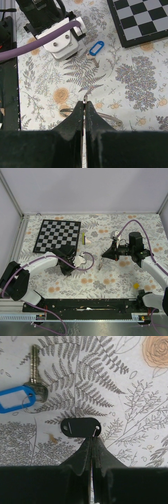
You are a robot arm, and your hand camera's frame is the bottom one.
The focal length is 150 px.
Query: How long does the black key at column 80, row 427 measure from end to end? Round it.
Result: 5 centimeters
Query: How far does the camera sit from the blue key at column 12, row 399? Round it.
Result: 15 centimeters
Query: Could you estimate how far the black key at column 80, row 427 is from the camera? Round it.
Result: 17 centimeters
